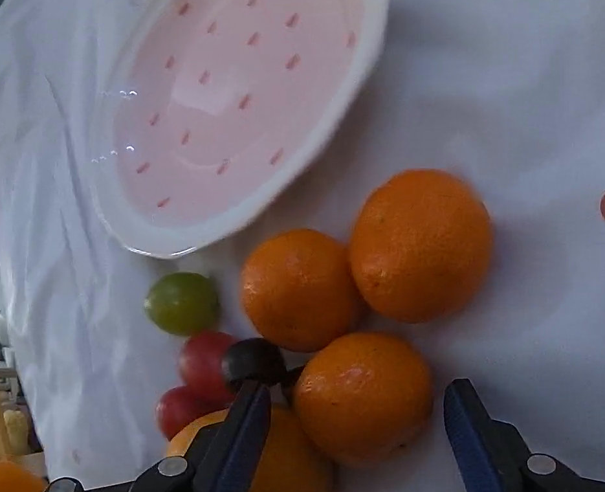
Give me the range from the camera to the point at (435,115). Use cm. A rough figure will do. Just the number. 12
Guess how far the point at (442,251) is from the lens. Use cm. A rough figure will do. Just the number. 10
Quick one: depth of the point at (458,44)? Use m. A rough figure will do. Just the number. 0.12
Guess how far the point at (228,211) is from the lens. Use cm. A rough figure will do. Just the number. 16
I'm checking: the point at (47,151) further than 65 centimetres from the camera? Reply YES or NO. NO
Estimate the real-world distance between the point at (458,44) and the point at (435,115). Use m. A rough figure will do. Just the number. 0.03
